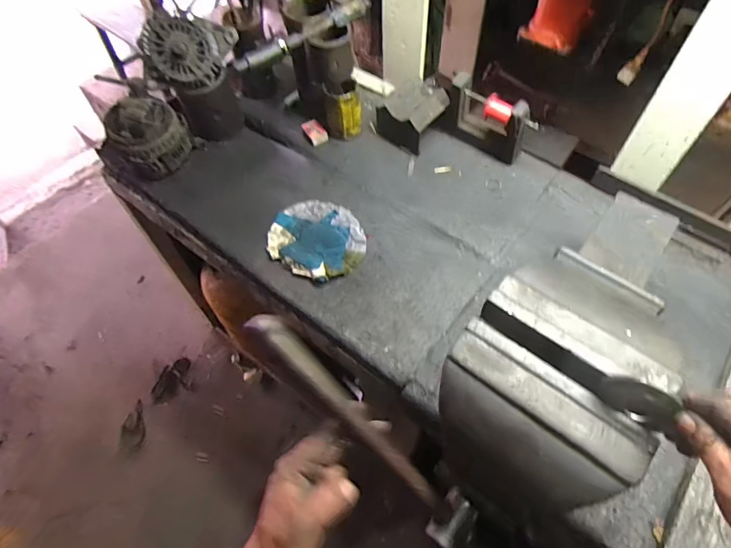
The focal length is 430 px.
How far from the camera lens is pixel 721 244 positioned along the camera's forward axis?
2.610 ft

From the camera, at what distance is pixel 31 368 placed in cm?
156.7

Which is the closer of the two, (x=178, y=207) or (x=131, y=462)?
(x=178, y=207)

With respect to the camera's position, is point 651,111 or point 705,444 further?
point 651,111

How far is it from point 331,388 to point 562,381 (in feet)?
0.734

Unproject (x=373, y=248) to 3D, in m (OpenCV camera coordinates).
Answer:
(0.018, -0.049, 0.837)

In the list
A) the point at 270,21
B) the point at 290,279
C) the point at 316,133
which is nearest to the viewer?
the point at 290,279

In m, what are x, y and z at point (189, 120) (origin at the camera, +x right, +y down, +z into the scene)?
(-0.368, -0.324, 0.945)

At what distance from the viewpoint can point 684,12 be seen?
933mm

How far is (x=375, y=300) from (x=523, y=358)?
38.8cm

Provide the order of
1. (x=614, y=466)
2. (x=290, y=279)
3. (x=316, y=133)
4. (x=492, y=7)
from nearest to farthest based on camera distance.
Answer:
(x=614, y=466)
(x=290, y=279)
(x=316, y=133)
(x=492, y=7)

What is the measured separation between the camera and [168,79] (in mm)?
872

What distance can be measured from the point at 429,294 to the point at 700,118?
611 mm

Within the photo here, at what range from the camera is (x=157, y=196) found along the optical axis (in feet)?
3.133

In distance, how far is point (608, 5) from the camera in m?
1.001

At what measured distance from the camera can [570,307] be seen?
446 mm

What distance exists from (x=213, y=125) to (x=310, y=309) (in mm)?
520

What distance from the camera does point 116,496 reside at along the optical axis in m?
1.347

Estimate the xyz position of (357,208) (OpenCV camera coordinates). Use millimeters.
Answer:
(-14, -132, 877)

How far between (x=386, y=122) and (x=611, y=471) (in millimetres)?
800

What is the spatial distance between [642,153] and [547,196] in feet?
0.736

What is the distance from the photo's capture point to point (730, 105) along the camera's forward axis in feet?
6.925

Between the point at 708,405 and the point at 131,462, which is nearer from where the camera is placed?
the point at 708,405
